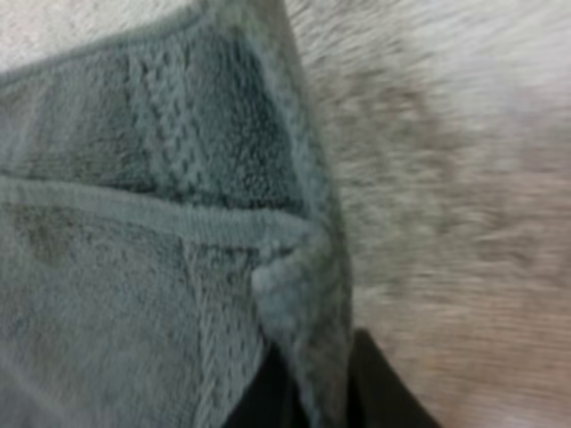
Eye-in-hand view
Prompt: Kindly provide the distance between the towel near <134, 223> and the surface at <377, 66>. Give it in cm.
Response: 8.0 centimetres.

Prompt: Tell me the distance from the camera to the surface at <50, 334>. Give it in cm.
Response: 18.2 centimetres.

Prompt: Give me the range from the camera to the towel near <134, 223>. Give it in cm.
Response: 15.4 centimetres.

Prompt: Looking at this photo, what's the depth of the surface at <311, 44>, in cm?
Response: 12.8 centimetres.

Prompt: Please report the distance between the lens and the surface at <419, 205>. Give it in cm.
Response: 12.6 centimetres.

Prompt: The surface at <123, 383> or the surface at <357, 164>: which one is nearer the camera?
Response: The surface at <357, 164>.

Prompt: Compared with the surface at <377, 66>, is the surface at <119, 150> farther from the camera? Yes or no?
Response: Yes.

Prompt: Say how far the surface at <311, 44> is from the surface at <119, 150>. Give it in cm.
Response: 6.2 centimetres.

